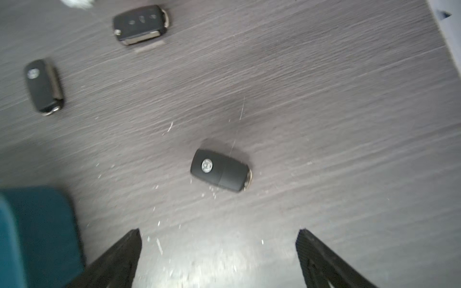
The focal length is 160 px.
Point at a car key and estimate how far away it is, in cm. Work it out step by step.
Pixel: (221, 171)
Opposite edges: (215, 186), (226, 155)
Apparent size = √((226 − 215)² + (186 − 155)²) = 33 px
Physical size ≈ 3.5 cm
Distance from the camera = focal length × physical size ÷ apparent size = 160 × 3.5 ÷ 33 = 17.0 cm
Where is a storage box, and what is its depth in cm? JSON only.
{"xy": [37, 224], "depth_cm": 16.8}
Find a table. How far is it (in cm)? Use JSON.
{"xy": [324, 125], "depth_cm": 18.8}
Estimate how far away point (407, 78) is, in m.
0.183
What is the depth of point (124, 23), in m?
0.207
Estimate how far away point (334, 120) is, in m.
0.187
